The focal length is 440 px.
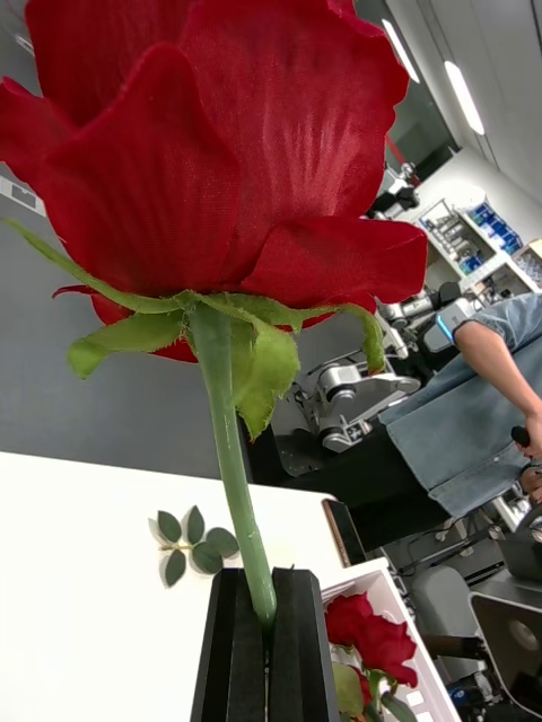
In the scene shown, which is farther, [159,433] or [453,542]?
[453,542]

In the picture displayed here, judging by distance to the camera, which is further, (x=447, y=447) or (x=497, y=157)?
(x=497, y=157)

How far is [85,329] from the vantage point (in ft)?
6.111

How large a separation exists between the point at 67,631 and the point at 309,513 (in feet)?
1.695

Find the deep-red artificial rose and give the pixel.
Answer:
[203, 146]

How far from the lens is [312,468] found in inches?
86.23

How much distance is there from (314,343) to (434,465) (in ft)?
9.694

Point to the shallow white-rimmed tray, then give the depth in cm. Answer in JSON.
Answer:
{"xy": [377, 581], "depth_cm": 69.5}

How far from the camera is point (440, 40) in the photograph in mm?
4886

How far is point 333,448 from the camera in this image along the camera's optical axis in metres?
2.298

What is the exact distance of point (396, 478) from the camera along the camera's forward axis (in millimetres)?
1130

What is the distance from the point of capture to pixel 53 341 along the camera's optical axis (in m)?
1.689

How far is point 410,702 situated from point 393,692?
8.0cm

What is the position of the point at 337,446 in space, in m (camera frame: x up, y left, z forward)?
(-0.436, -0.351, 2.274)

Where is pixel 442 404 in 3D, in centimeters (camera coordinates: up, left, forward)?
(-10.8, -43.2, 109.9)

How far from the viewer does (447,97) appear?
214.74 inches

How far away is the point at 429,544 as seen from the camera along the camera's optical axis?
3.104 metres

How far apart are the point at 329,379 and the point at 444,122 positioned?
5.101 meters
